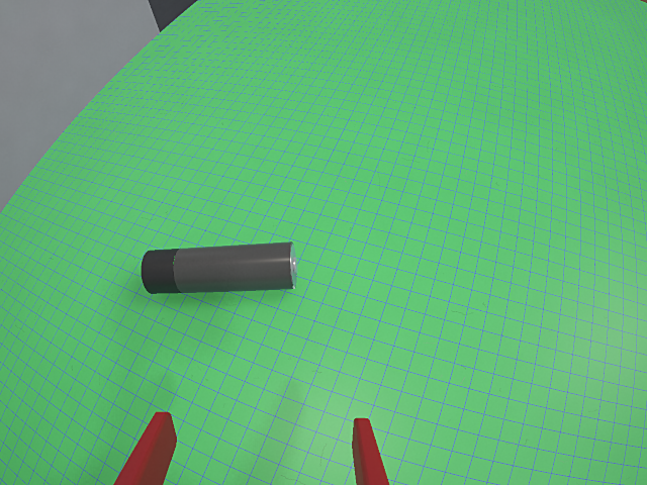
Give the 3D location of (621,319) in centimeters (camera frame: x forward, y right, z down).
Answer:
(16.2, 14.4, 3.7)

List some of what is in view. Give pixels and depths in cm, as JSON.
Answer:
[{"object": "battery", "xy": [220, 269], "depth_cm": 17.4}]

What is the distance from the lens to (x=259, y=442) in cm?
15.3

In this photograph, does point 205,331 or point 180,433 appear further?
point 205,331

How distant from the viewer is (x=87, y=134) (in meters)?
0.267

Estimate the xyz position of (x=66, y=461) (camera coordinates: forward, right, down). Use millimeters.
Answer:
(148, -120, 102)

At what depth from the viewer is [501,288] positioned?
0.179 metres

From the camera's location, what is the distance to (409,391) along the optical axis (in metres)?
0.159

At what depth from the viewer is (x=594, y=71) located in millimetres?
264

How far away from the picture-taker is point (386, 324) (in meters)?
0.175

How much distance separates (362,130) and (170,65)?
0.589ft

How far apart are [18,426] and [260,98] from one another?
246 millimetres

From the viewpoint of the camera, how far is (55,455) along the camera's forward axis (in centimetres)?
15.0

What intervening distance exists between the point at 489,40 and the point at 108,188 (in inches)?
11.84

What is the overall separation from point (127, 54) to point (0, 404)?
2.261 feet

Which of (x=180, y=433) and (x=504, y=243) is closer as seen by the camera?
(x=180, y=433)

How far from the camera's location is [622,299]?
16.8cm
